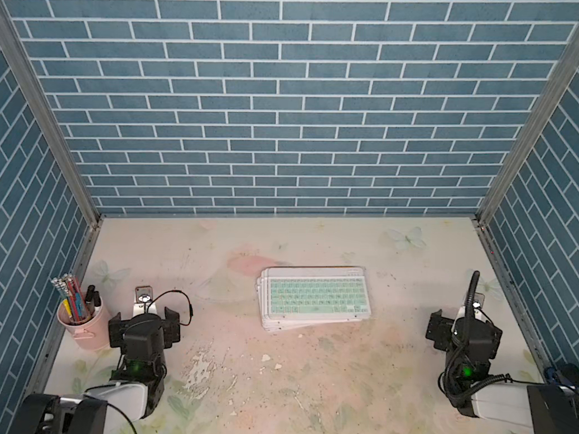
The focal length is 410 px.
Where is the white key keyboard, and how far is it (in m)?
(270, 325), 0.986 m
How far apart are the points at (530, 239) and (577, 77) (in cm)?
38.8
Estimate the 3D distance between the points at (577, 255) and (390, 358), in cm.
46.4
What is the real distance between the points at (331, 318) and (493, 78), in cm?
67.3
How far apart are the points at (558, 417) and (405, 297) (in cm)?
59.9
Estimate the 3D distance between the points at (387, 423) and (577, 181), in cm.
67.2
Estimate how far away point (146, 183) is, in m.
1.18
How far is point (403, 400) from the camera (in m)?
0.89
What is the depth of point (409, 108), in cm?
100.5
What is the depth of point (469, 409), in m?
0.68
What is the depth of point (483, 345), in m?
0.70
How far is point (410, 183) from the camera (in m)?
1.19
